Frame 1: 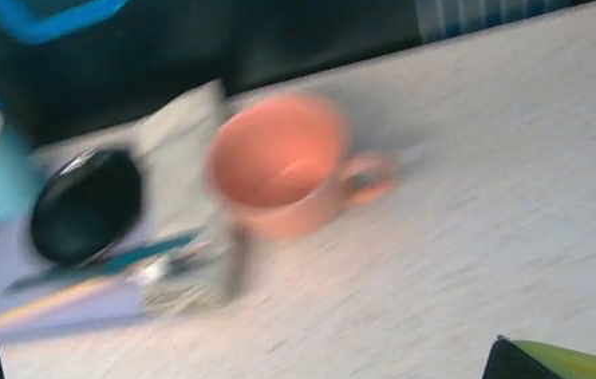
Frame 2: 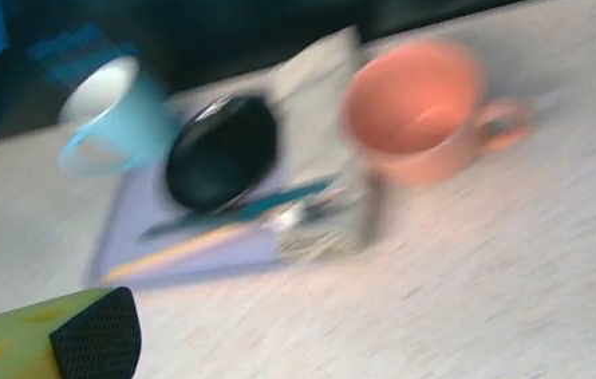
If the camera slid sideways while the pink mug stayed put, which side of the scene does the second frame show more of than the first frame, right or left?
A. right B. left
B
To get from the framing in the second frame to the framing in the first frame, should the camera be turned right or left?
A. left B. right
B
